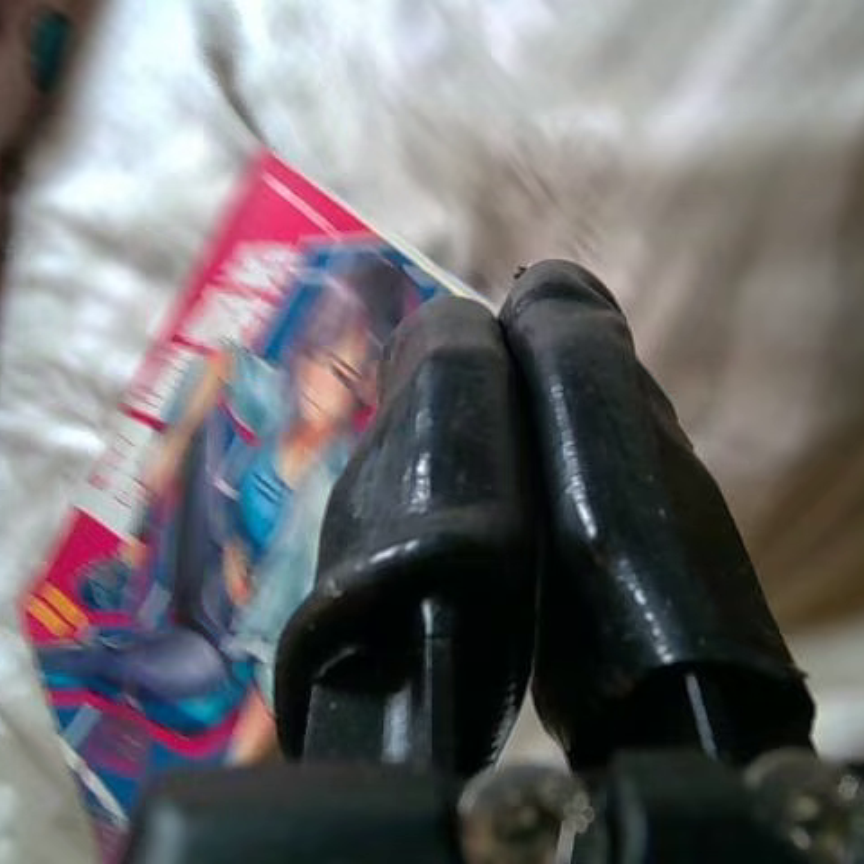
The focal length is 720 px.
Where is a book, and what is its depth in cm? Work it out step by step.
Location: (184, 540)
Endpoints: (83, 796), (370, 225)
Span in the image = √((370 − 83)² + (796 − 225)²) = 639 px
Physical span ≈ 19.7 cm
Distance from the camera = focal length × physical span / span in the image = 720 × 19.7 / 639 = 22.2 cm
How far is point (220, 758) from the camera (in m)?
0.18
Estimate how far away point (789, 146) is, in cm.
15.8
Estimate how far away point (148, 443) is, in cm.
25.8
